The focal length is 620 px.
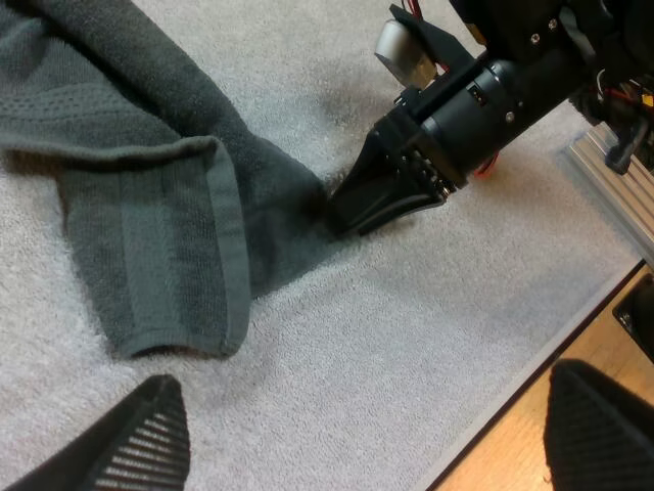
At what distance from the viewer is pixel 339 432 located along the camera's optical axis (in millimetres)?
366

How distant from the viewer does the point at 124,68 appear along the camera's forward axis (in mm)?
400

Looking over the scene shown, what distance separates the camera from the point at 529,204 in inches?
21.17

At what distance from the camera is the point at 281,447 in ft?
1.139

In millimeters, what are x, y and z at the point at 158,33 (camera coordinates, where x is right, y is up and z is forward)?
(-117, 144, 403)

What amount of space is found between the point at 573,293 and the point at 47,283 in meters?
0.386

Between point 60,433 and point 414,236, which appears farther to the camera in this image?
point 414,236

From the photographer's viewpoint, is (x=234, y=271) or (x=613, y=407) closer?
(x=613, y=407)

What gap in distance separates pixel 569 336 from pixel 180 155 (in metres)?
0.316

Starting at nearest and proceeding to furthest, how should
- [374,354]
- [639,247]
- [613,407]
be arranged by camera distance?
[613,407] < [374,354] < [639,247]

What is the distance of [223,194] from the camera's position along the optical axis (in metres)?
0.406

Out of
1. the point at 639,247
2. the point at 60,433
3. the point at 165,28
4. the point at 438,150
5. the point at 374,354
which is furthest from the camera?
the point at 639,247

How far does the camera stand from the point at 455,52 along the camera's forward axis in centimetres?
37.9

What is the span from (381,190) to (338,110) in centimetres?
14.5

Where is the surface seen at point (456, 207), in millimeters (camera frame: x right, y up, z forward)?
(93, 40, 498)

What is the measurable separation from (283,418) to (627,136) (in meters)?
0.443

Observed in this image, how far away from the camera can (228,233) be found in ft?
1.292

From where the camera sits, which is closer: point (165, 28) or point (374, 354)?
point (374, 354)

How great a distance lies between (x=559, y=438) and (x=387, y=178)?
0.931ft

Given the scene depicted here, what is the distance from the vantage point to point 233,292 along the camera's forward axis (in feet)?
1.238

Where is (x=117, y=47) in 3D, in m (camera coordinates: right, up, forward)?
(-0.141, 0.132, 0.396)

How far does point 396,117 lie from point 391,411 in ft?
0.584

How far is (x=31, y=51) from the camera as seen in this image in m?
0.397
